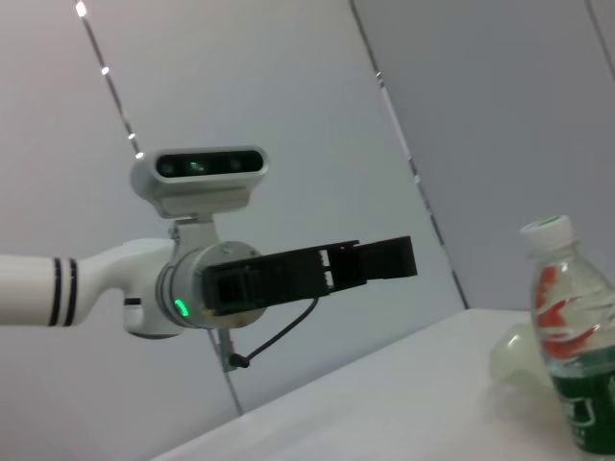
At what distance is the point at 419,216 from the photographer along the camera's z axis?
94.7 centimetres

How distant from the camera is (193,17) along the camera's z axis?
882mm

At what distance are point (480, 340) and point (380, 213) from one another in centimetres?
26.1

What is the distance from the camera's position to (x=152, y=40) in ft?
2.84

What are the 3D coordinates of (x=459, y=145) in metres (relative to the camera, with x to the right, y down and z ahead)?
(0.207, -0.123, 0.828)

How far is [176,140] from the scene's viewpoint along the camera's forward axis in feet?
2.83

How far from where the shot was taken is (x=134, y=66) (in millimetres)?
856

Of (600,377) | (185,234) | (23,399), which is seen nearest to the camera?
(600,377)

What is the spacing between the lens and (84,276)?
0.48m

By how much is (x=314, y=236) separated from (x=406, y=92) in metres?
0.26

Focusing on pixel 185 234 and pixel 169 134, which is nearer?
pixel 185 234

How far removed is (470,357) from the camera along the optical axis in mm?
723

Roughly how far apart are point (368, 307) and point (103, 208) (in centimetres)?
42.3

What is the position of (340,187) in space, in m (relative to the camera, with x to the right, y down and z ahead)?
(0.042, -0.071, 0.918)

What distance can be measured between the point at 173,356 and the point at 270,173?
0.31 metres

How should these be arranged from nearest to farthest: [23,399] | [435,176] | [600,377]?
[600,377] → [23,399] → [435,176]

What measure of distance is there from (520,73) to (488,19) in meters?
0.08

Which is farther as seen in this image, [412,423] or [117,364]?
[117,364]

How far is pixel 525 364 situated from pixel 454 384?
127mm

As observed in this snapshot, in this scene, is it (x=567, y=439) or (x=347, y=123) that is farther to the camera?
(x=347, y=123)

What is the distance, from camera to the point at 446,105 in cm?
82.5

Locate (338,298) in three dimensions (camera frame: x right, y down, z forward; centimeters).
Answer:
(3.9, 10.3, 90.7)

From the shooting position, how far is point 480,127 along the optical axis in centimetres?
77.8
